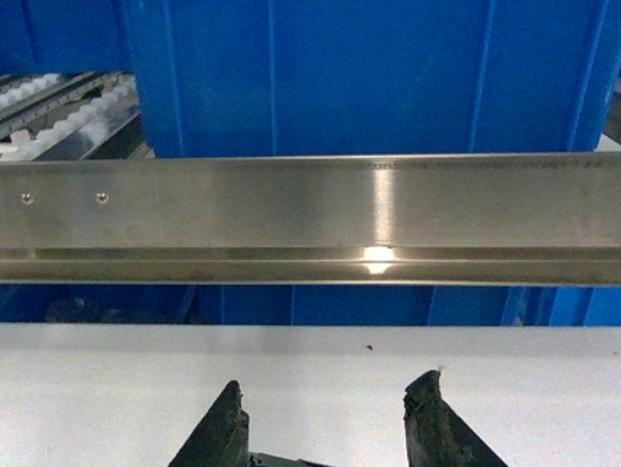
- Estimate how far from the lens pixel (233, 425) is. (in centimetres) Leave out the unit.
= 8.2
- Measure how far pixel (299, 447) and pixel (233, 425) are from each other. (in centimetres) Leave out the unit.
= 35.1
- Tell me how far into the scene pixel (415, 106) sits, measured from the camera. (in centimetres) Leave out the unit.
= 40.1
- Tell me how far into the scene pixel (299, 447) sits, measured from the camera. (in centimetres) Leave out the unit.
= 40.9
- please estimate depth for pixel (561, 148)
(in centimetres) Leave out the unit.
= 41.5
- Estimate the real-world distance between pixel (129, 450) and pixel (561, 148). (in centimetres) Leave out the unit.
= 37.4
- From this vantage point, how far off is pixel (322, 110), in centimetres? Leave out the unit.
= 40.0
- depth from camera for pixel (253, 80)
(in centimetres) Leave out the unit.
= 38.9
